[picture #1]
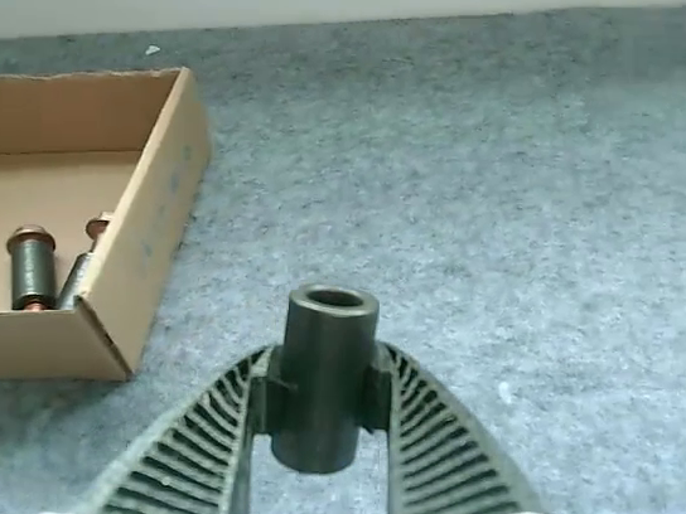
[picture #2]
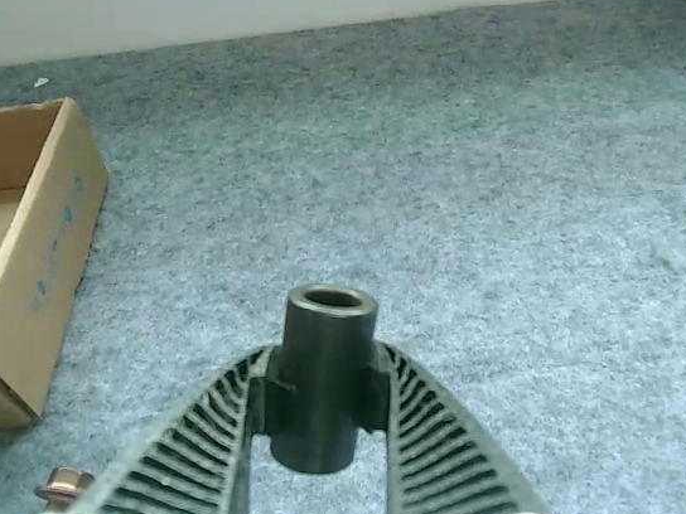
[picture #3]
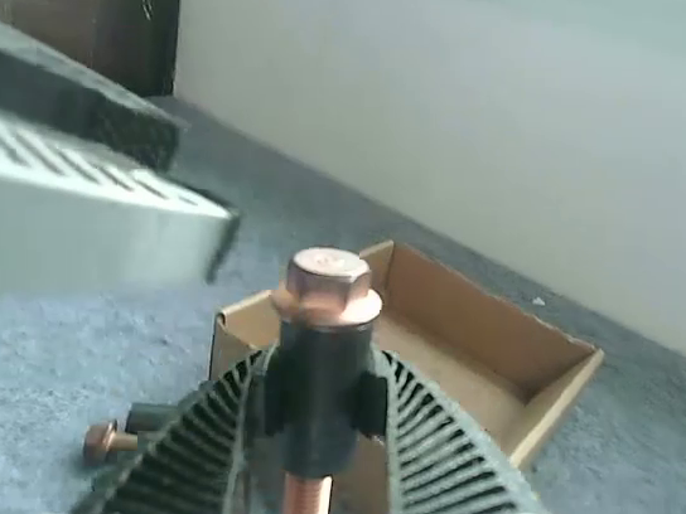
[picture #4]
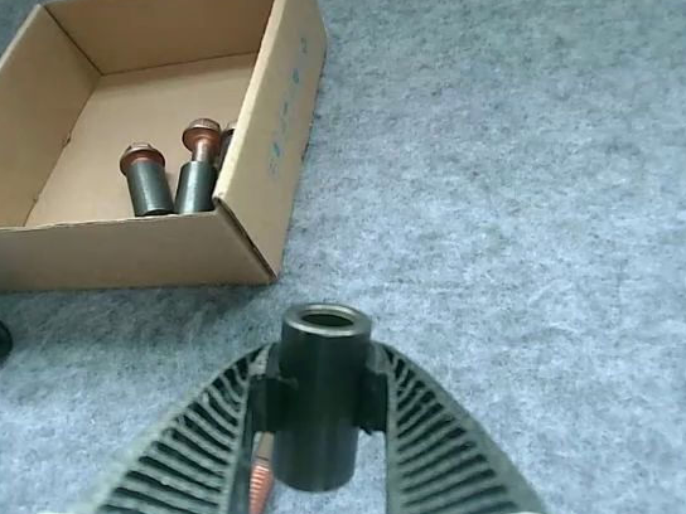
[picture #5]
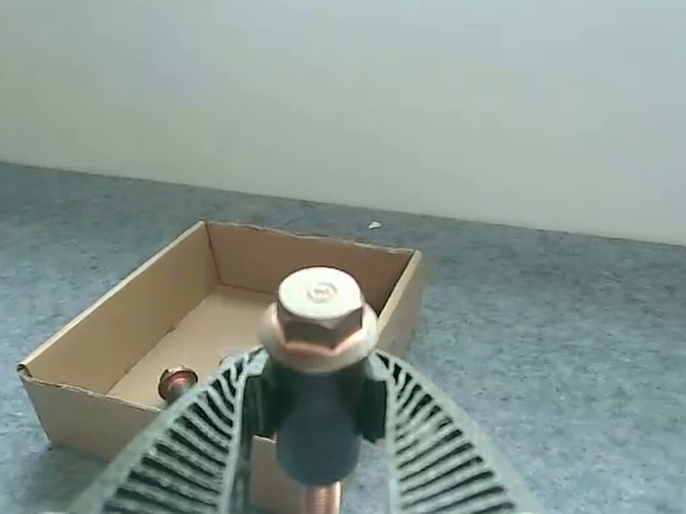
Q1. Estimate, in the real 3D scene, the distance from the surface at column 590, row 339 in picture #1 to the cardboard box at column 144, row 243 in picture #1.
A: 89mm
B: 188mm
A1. B

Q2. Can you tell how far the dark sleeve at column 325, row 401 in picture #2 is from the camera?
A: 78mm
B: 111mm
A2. B

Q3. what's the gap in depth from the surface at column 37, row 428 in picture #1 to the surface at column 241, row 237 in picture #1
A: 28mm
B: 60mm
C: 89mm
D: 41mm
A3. B

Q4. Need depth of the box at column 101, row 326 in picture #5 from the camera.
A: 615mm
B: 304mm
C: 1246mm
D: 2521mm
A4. B

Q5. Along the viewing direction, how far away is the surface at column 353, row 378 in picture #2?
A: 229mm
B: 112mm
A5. B

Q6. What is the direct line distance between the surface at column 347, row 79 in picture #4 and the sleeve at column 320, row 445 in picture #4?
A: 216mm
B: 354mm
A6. A

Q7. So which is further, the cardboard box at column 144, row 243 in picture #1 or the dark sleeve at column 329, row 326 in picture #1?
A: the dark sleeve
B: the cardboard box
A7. B

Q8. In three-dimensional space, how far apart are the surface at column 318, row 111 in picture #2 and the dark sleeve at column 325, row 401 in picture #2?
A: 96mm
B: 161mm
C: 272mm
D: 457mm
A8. C

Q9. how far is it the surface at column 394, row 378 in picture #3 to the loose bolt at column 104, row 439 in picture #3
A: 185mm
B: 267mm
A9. A

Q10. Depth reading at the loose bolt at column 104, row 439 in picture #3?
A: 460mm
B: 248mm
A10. B

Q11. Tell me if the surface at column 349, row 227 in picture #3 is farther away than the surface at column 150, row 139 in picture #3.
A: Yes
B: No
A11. A

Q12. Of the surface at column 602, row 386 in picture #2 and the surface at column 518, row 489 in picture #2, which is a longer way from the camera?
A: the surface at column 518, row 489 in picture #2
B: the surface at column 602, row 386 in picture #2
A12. B

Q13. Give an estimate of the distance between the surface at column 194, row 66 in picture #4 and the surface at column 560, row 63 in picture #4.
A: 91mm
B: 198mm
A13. B

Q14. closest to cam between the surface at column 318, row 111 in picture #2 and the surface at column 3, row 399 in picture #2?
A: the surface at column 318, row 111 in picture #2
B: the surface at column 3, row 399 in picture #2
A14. B

